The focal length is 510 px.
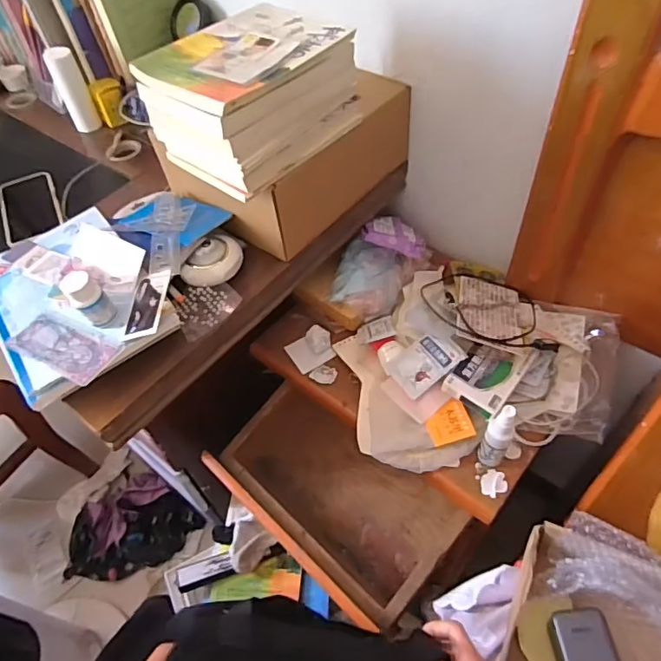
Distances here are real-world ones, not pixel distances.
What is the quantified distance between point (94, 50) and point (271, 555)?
0.958m

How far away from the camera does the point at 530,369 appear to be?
691mm

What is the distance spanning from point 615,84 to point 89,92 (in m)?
0.861

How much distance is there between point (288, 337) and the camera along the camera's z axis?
0.798m

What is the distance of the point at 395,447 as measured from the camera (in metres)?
0.652

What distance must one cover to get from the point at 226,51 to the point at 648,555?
0.698 meters

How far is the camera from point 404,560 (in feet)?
2.487

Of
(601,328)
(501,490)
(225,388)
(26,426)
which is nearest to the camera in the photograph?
(501,490)

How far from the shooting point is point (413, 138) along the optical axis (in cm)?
79.1

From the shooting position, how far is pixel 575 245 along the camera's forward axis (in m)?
0.690

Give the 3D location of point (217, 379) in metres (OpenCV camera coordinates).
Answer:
(-0.185, 0.080, 0.826)

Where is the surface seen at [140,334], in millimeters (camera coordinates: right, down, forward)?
(-211, 4, 562)

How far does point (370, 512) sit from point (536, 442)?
28.6 centimetres

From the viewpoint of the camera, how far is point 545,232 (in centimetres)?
70.9

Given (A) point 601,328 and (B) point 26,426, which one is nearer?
(A) point 601,328

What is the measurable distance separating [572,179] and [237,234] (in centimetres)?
43.8

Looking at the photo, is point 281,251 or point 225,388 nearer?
point 281,251

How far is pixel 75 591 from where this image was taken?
1.182 metres

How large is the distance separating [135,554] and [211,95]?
1056 mm

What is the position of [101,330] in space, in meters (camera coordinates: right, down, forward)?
(-0.265, -0.001, 0.586)

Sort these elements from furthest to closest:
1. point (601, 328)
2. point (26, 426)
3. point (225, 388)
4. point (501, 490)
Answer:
point (26, 426) → point (225, 388) → point (601, 328) → point (501, 490)

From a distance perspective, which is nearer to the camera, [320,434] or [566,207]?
[566,207]

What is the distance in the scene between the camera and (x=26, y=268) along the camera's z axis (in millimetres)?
656
